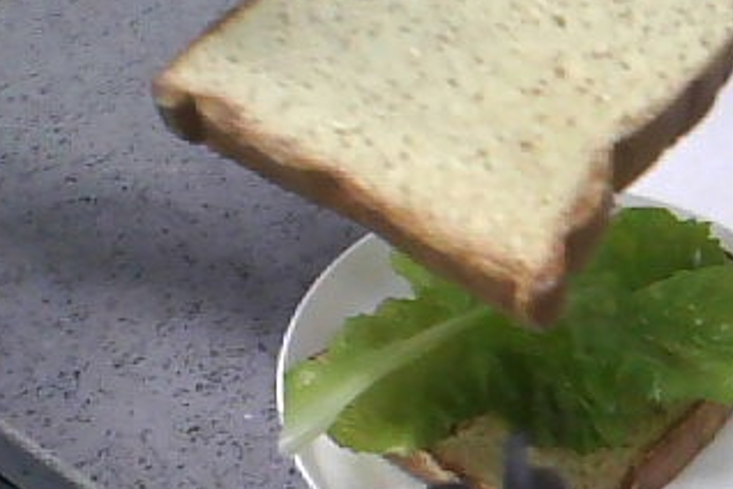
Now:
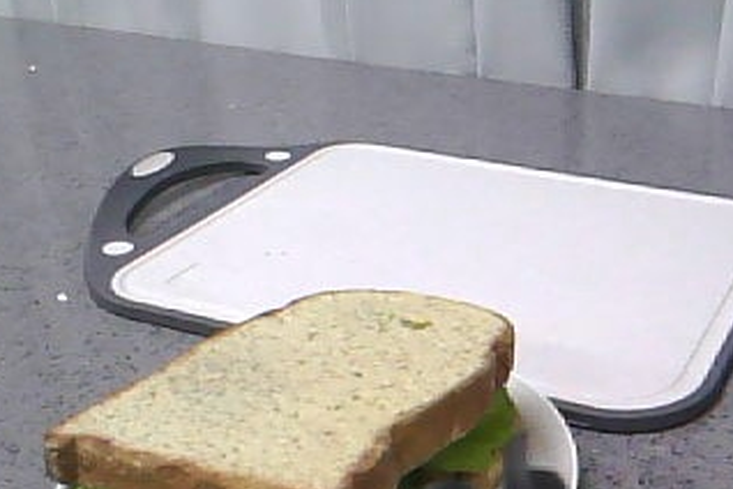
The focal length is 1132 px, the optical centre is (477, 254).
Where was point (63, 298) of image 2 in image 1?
hidden
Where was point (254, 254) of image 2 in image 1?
hidden
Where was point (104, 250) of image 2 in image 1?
hidden
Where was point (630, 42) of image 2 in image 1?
out of view
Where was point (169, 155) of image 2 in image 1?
out of view
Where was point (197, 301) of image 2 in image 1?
hidden
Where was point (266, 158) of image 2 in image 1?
out of view
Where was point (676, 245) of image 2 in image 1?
out of view
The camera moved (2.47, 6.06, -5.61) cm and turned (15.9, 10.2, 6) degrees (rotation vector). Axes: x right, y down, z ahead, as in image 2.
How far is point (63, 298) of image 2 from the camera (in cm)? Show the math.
Match in image 1: hidden, so can't triangulate
Depth by eye ~ 57.2 cm
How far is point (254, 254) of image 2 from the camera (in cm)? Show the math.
Match in image 1: hidden, so can't triangulate
Depth by eye ~ 59.8 cm
